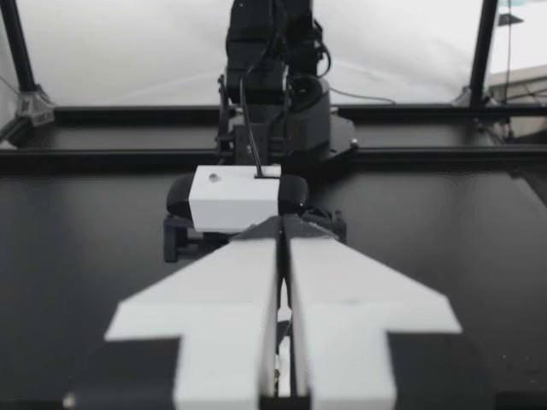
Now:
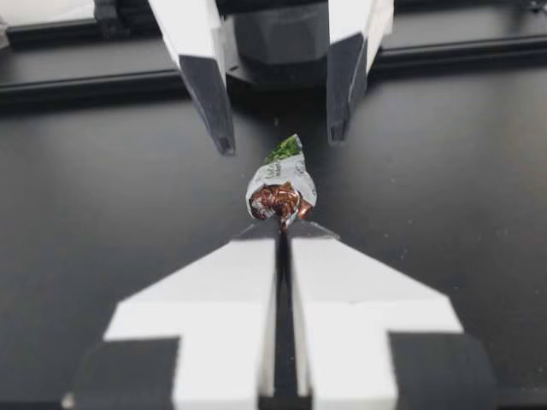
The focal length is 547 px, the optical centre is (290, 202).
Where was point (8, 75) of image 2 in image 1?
[49, 143]
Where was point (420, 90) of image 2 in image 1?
[386, 180]
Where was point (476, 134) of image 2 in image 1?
[427, 214]
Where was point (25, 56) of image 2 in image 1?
[66, 130]
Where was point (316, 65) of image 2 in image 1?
[306, 153]
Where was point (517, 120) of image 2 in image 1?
[459, 207]
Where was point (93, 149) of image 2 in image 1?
[122, 202]
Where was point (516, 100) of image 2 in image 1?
[460, 193]
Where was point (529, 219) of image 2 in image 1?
[460, 274]
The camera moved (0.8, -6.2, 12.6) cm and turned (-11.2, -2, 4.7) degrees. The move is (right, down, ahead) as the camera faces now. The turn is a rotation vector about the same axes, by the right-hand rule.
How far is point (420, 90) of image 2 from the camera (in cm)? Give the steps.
In image 1: (386, 180)
Lens distortion: small
Without the rotation = (386, 180) rotated by (11.2, 2, -4.7) degrees = (402, 61)
Parallax in y = 61 - 90 = -29 px
Pixels from centre = 61 - 202 = -141 px
Depth = (focal length · move down - pixels from centre · move ahead) / parallax = (547 · (-6.2) - (-141) · 12.6) / (-29) = (-3391.4 - (-1776.6)) / (-29) = -1614.8 / (-29) = 55.7 cm
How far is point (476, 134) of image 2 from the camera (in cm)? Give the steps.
In image 1: (427, 214)
Lens distortion: small
Without the rotation = (427, 214) rotated by (11.2, 2, -4.7) degrees = (446, 93)
Parallax in y = 93 - 134 = -41 px
Pixels from centre = 93 - 202 = -109 px
Depth = (focal length · move down - pixels from centre · move ahead) / parallax = (547 · (-6.2) - (-109) · 12.6) / (-41) = (-3391.4 - (-1373.4)) / (-41) = -2018 / (-41) = 49.2 cm
